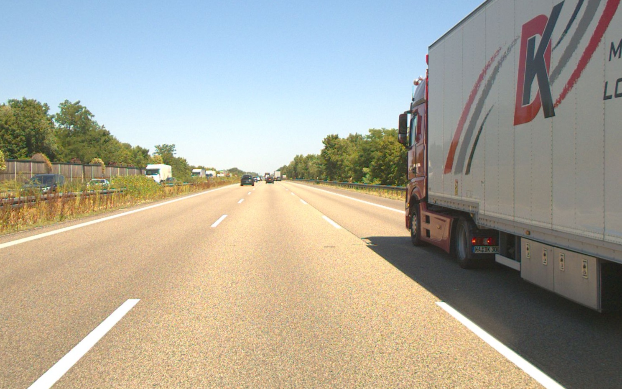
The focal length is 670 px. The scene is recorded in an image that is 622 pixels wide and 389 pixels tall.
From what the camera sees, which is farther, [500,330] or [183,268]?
[183,268]

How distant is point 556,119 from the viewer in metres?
7.77

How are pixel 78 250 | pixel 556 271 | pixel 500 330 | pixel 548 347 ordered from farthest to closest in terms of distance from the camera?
pixel 78 250
pixel 556 271
pixel 500 330
pixel 548 347

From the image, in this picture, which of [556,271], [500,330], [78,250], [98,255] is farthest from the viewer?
[78,250]

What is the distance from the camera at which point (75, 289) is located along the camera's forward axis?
28.4ft

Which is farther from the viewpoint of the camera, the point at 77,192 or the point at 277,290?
the point at 77,192

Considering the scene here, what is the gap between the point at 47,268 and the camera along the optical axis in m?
10.5

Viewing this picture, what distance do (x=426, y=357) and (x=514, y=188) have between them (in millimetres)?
4015

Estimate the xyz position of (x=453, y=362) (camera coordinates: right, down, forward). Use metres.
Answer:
(1.14, 1.29, 5.54)

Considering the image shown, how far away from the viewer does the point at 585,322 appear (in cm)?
715

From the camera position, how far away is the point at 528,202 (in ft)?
28.3

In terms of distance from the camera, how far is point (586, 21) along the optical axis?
7.04 metres

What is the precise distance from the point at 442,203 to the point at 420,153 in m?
2.23

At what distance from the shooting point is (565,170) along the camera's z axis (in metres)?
7.58

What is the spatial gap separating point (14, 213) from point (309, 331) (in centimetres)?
1439

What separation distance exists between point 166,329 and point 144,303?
137cm

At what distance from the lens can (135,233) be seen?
16785 mm

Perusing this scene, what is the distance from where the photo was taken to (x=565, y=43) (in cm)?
752

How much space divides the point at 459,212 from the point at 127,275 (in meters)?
6.24

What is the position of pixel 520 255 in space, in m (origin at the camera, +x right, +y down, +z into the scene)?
(3.04, 0.85, 9.97)

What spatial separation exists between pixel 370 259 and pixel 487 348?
20.6 feet

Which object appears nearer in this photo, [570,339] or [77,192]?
[570,339]

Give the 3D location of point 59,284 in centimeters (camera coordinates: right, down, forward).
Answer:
(-334, 114, 891)
